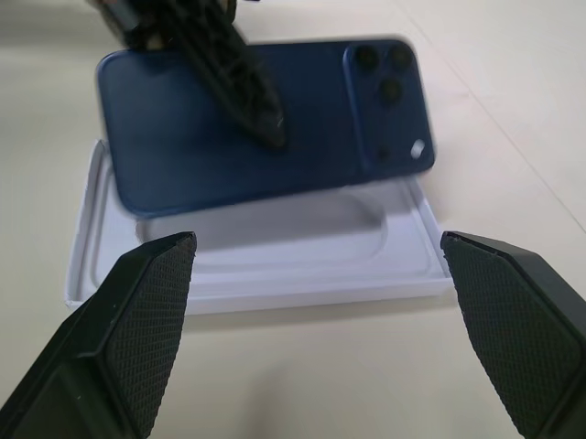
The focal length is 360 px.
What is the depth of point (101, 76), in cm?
15.5
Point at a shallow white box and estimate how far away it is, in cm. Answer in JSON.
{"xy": [354, 242], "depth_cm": 18.0}
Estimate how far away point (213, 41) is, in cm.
15.3
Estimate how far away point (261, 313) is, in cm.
15.4
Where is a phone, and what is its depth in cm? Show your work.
Position in the image: (357, 127)
Opposite edges: (107, 139), (421, 88)
Apparent size = sqrt((421 - 107)^2 + (139 - 88)^2) = 318 px
Actual size: about 15.1 cm
Depth = focal length * actual size / apparent size = 360 * 15.1 / 318 = 17.1 cm
